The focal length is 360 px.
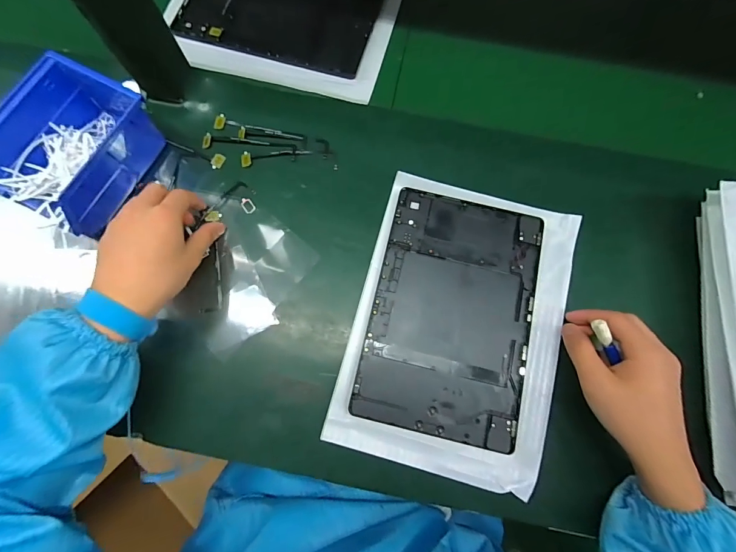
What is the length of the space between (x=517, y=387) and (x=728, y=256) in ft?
0.725

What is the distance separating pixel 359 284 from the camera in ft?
1.206

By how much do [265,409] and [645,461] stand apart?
1.039 ft

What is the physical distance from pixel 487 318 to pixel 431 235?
0.103m

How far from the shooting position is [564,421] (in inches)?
12.82

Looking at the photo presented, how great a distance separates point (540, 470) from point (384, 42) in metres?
0.495

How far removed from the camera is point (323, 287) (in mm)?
370

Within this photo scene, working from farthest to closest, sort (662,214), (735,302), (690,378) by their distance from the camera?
(662,214) → (690,378) → (735,302)

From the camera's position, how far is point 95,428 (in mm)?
267

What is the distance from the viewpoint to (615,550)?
0.290m

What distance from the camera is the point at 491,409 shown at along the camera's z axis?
0.338 meters

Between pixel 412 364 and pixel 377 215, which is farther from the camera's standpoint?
pixel 377 215

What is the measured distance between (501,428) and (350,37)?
0.473m

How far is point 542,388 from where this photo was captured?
342 millimetres

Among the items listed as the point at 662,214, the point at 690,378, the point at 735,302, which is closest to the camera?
the point at 735,302

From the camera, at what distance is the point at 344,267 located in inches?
14.75

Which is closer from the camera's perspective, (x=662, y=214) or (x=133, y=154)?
(x=133, y=154)

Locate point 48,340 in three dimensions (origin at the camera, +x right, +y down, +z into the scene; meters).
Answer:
(-0.222, 0.045, 0.251)

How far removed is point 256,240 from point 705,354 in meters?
0.450

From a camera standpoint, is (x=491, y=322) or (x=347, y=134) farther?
(x=347, y=134)

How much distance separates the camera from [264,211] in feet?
1.275

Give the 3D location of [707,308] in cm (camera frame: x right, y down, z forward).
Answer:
(32.4, 3.1, 34.6)

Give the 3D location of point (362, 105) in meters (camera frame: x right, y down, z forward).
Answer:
(-0.007, -0.200, 0.424)
